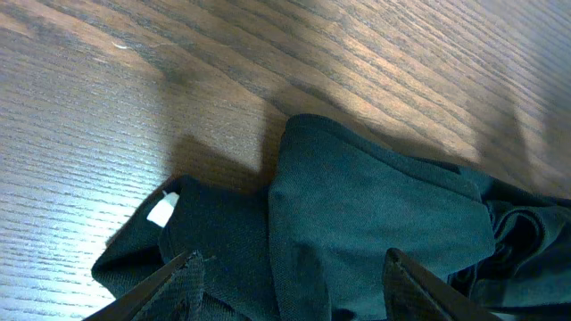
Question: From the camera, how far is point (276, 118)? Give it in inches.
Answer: 7

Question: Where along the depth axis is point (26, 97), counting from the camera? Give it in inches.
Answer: 6

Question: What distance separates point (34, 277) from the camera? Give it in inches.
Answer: 6

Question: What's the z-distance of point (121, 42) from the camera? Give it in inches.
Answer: 6

